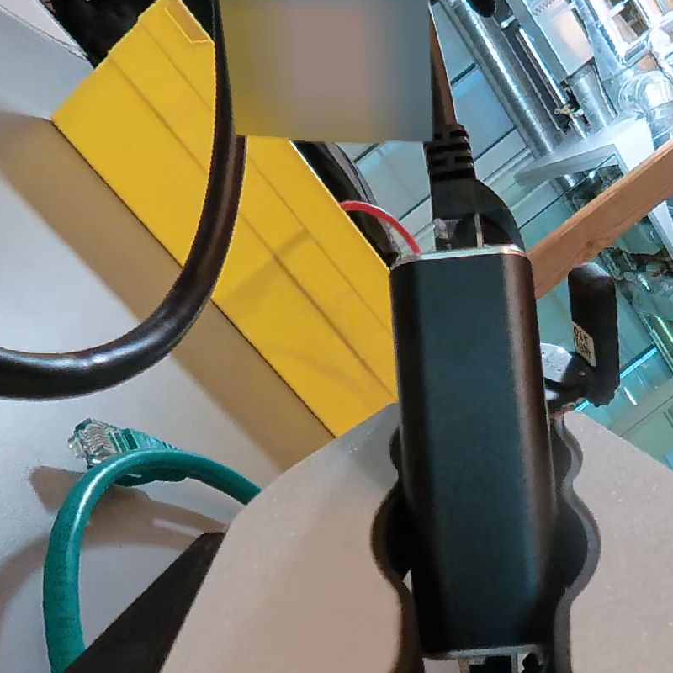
the point at x=236, y=426 distance from viewpoint = 13.4 inches
the point at x=100, y=243 depth value = 15.0 inches
nearest to cam (the point at x=72, y=250|the point at x=112, y=669) = the point at x=112, y=669
camera range to the point at x=179, y=110 = 17.9 inches
the point at x=428, y=541 depth from viewpoint = 3.6 inches
camera-to-point at x=262, y=348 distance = 19.2 inches
